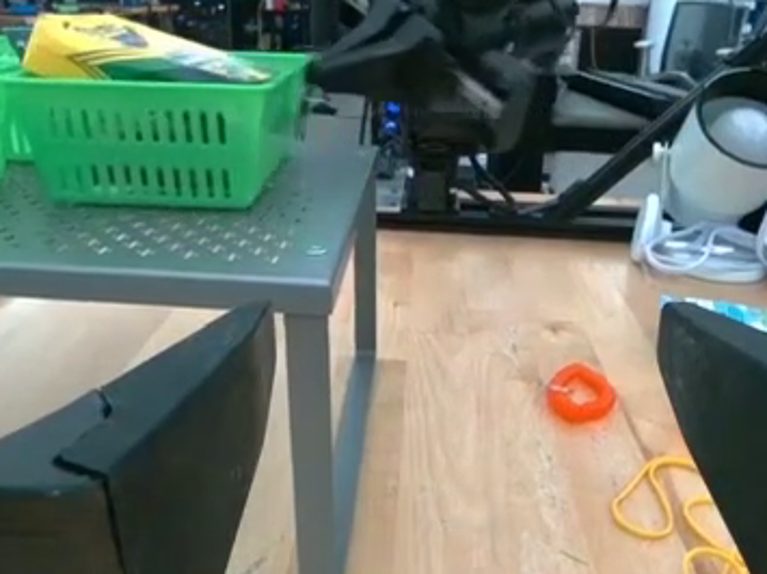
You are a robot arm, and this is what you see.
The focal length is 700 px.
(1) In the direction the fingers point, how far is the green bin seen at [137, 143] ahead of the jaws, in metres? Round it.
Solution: 0.19 metres
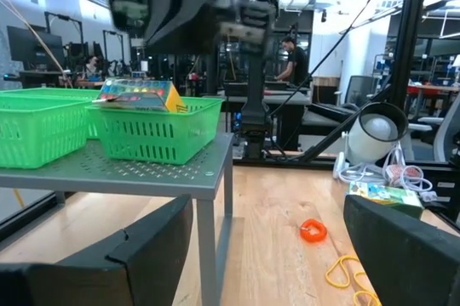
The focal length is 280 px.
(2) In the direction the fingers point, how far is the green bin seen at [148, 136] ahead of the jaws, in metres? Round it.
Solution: 0.18 metres
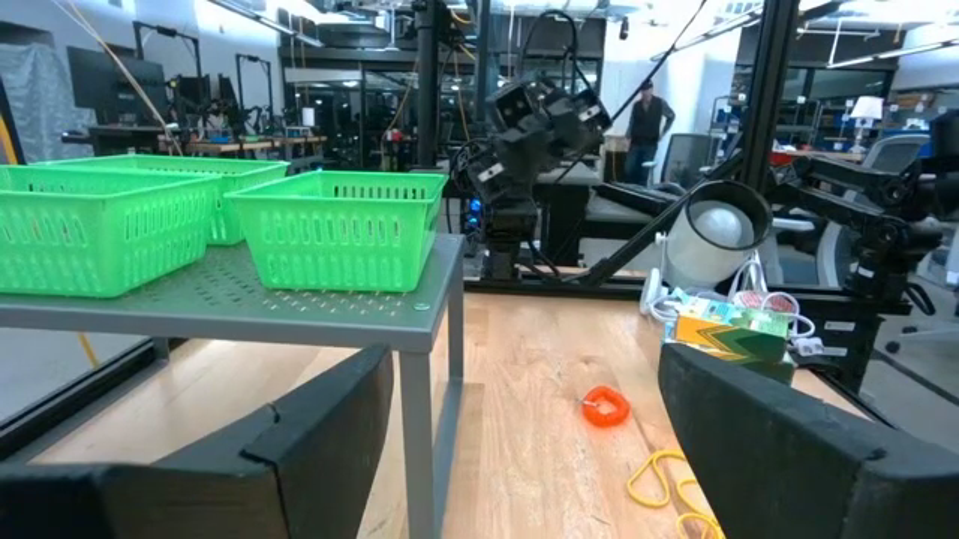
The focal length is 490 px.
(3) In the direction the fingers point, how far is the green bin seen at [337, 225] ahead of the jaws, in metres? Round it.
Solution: 0.17 metres
